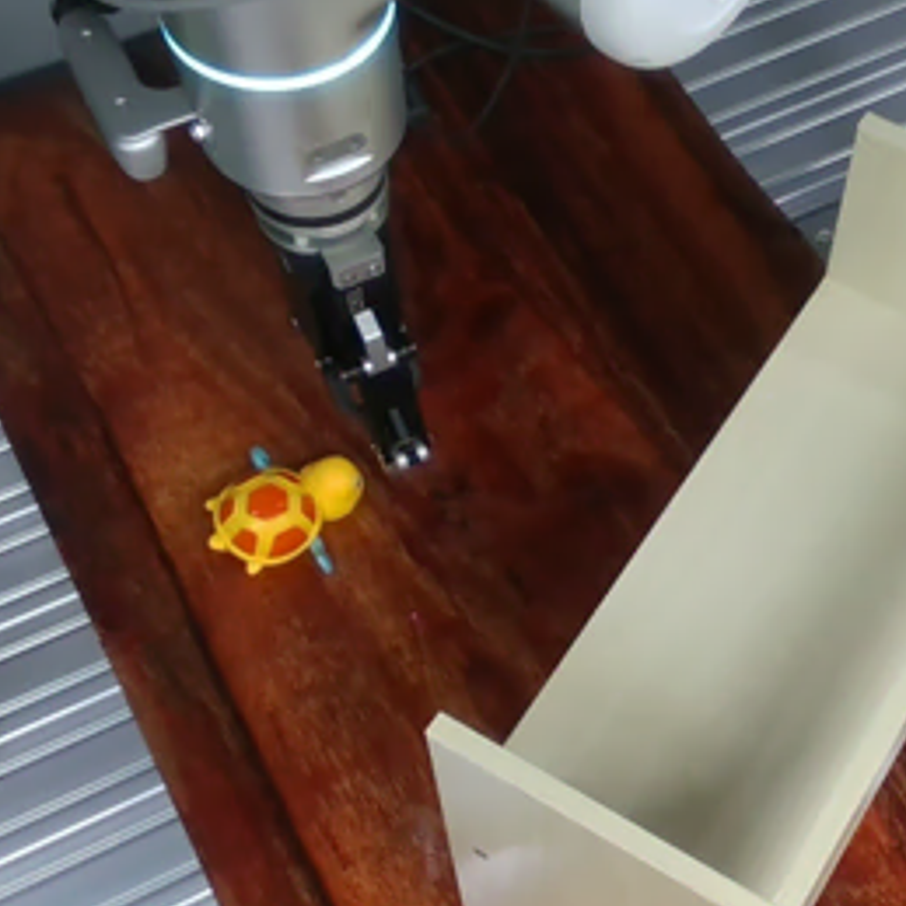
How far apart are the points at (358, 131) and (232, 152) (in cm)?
5.7
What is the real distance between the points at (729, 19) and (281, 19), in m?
0.18
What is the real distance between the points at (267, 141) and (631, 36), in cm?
17.7
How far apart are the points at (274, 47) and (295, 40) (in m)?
0.009
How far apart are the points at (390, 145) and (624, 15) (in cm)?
16.6
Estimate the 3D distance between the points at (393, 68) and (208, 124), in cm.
8.6
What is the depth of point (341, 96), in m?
0.70
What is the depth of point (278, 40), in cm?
65.5
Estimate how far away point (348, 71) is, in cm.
68.9
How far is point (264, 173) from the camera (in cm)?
72.7
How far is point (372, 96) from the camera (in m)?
0.71
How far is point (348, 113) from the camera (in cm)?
70.6
